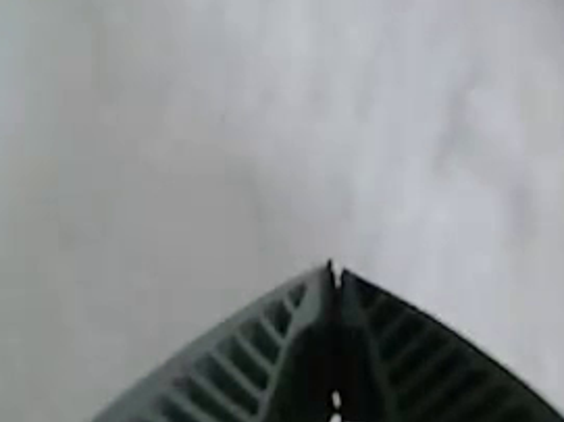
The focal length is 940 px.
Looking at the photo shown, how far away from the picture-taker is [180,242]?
183 mm

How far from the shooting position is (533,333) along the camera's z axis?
15.9 cm

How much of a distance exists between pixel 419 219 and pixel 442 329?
53mm

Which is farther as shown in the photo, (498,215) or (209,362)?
(498,215)

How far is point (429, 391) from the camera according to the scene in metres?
0.107

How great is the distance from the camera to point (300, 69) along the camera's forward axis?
0.177 meters

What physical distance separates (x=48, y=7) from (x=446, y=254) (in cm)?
9.6

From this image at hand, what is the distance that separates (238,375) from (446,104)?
78 mm

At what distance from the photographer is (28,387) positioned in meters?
0.192

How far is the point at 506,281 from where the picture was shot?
16.1cm

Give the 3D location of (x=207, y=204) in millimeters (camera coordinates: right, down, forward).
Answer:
(-14, -1, 181)

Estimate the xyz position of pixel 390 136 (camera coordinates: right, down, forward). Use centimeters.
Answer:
(2.0, -1.4, 17.0)

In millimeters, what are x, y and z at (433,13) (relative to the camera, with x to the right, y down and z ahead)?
(28, -36, 168)

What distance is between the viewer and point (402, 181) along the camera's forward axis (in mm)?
168

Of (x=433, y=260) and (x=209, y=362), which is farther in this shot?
(x=433, y=260)

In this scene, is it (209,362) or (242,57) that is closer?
(209,362)

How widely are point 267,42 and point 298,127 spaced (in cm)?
1.8

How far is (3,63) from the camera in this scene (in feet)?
0.653

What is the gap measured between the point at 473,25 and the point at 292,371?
8.4 centimetres

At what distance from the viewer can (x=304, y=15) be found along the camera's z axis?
17.7 centimetres

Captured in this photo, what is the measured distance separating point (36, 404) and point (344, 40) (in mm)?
91
